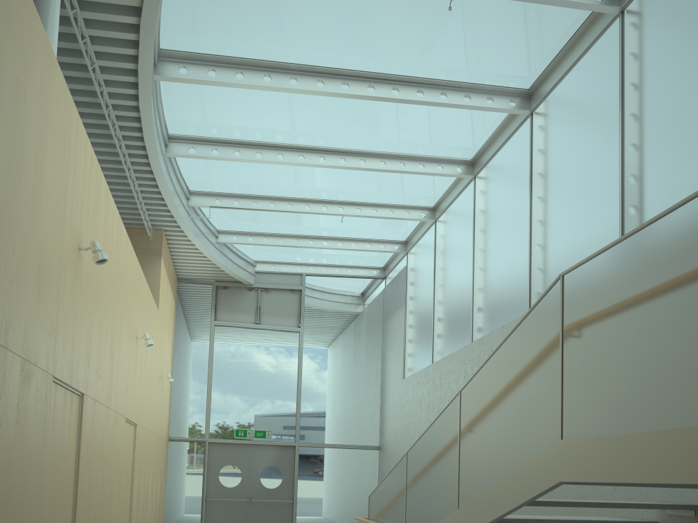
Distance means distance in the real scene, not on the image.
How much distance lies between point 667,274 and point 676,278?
6 cm

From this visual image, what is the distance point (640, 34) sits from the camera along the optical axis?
617 centimetres

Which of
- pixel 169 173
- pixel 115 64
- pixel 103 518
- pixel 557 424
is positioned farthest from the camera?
pixel 169 173

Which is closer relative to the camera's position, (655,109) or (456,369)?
(655,109)

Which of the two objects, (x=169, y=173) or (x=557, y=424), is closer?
(x=557, y=424)

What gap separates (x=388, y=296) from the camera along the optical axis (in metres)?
13.9

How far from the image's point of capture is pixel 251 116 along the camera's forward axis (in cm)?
846

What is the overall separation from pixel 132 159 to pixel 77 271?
380 cm

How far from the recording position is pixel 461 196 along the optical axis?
10169 millimetres

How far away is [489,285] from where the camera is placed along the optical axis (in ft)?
27.9

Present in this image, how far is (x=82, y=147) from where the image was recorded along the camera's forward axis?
16.9ft

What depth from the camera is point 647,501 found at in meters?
4.56

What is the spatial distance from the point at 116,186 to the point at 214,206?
70.4 inches

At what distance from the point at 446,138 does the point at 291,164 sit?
221cm

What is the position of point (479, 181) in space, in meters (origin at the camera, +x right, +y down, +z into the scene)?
(1.95, -1.13, 9.50)

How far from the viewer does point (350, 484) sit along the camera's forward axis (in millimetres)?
12588

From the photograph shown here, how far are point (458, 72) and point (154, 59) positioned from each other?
3385 millimetres

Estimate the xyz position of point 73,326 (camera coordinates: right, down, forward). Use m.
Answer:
(-2.17, 0.50, 4.69)

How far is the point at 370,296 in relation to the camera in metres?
14.2

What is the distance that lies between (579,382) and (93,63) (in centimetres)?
557

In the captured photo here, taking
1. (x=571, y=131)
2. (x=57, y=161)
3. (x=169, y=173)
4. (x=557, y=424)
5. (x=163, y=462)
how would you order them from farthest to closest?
(x=163, y=462), (x=169, y=173), (x=571, y=131), (x=57, y=161), (x=557, y=424)

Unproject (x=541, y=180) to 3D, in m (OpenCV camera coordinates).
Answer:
(2.28, -0.91, 7.57)

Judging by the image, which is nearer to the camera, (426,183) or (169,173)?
(169,173)
